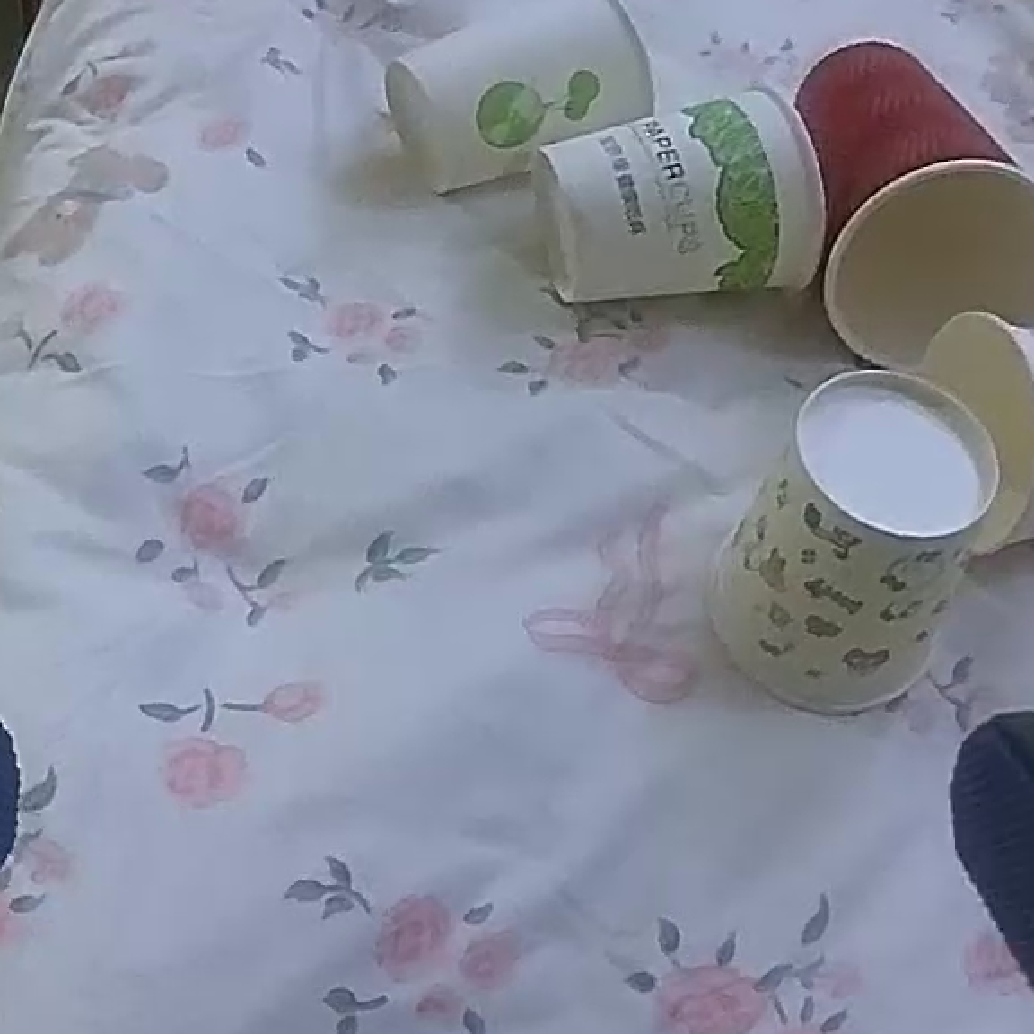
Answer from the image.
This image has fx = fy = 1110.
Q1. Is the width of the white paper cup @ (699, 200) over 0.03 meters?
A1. Yep

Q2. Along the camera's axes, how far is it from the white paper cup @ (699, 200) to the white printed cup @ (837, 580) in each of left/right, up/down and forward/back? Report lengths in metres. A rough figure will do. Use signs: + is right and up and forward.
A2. 0.02, -0.11, -0.09

